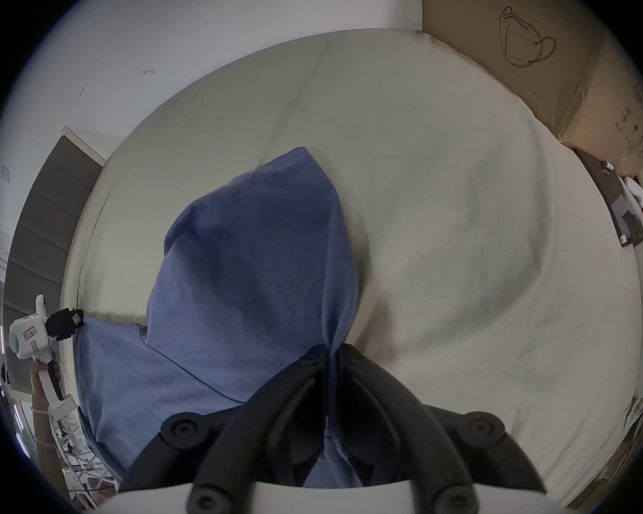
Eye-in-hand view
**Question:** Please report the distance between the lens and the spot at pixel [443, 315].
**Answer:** 9.8 cm

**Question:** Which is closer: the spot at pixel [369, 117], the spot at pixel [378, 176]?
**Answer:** the spot at pixel [378, 176]

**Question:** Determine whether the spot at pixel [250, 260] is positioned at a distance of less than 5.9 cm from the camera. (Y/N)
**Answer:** N

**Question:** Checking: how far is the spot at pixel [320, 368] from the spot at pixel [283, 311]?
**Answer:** 5.8 cm

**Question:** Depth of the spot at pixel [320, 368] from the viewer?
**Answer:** 7.8 cm

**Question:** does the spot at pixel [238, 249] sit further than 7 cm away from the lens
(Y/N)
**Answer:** Y

